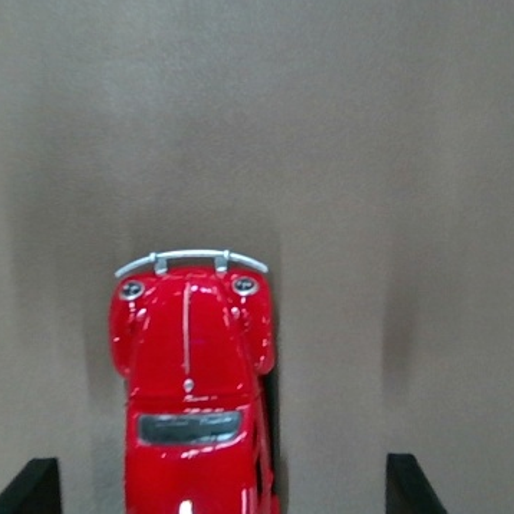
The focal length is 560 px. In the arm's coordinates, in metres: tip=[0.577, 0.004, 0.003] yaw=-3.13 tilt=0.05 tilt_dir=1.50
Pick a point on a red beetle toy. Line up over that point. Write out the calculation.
Red beetle toy: pixel (194, 409)
Spot straight below the gripper: (226, 467)
Gap right in the picture ≈ -0.006 m
Gap up in the picture ≈ 0.025 m
Picture right, in the arm's axes = (cos(yaw), sin(yaw)) = (cos(-3.13), sin(-3.13)) = (-1.000, -0.012)
Picture up, in the arm's axes = (-sin(yaw), cos(yaw)) = (0.012, -1.000)
Move = gap right * picture right + gap up * picture up = -0.006 * (-1.000, -0.012) + 0.025 * (0.012, -1.000) = (0.006, -0.025) m
New position = tip + move = (0.577, 0.004) + (0.006, -0.025) = (0.583, -0.021) m
Distance to move = sqrt(0.006^2 + (-0.025)^2) = 0.026 m
Already lined up (within 0.02 m)? 0.026 >= 0.02, so no
